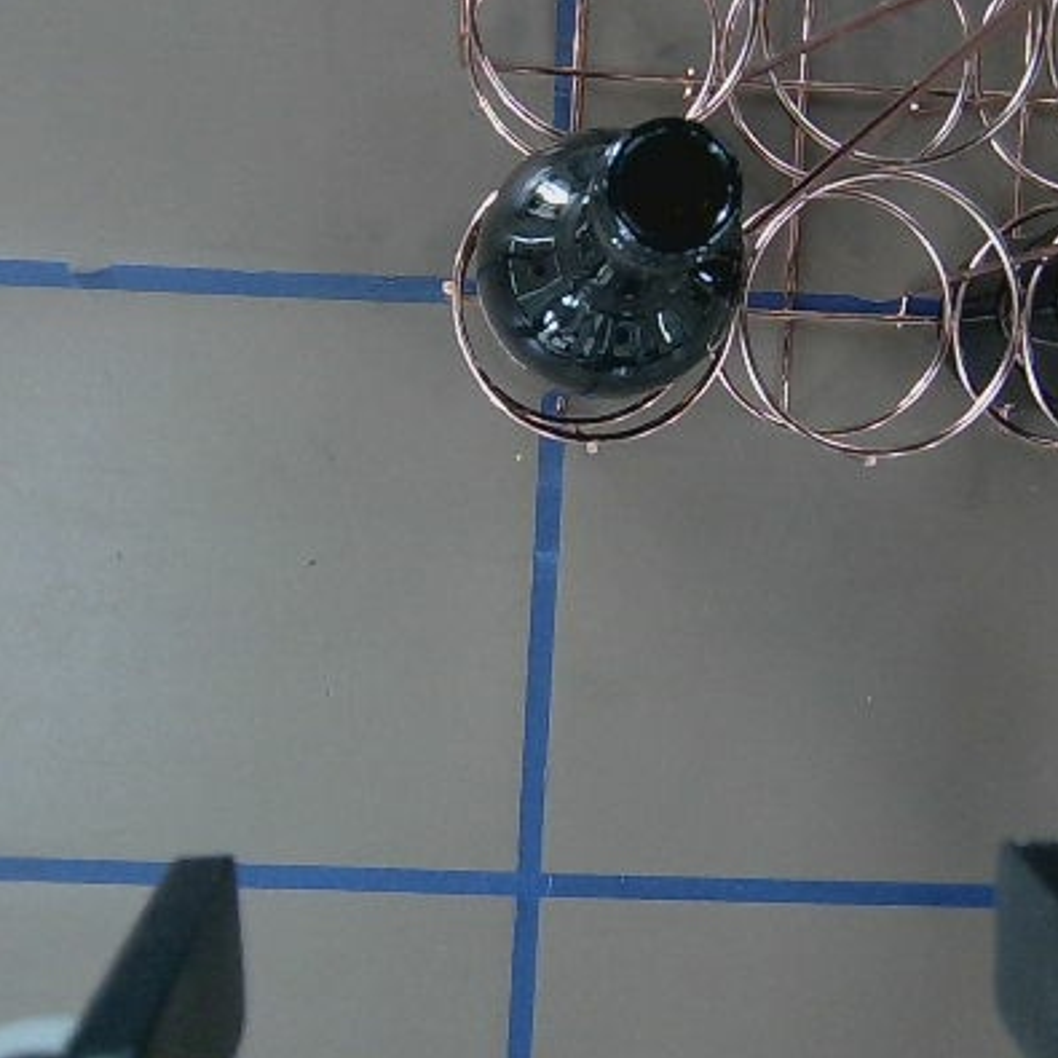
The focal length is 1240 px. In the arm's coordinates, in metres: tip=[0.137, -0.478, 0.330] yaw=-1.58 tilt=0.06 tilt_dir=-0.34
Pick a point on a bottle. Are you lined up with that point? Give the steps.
Bottle: pixel (598, 282)
Spot straight below the gripper: (535, 535)
Gap right in the picture: about 0.011 m
Gap up in the picture: about 0.086 m
Picture right, in the arm's axes = (cos(yaw), sin(yaw)) = (cos(-1.58), sin(-1.58)) = (-0.009, -1.000)
Picture up, in the arm's axes = (-sin(yaw), cos(yaw)) = (1.000, -0.009)
Move = gap right * picture right + gap up * picture up = 0.011 * (-0.009, -1.000) + 0.086 * (1.000, -0.009) = (0.086, -0.012) m
New position = tip + move = (0.137, -0.478) + (0.086, -0.012) = (0.223, -0.490) m
Distance to move = sqrt(0.086^2 + (-0.012)^2) = 0.087 m
Lined up (within 0.02 m)? 0.087 >= 0.02, so no
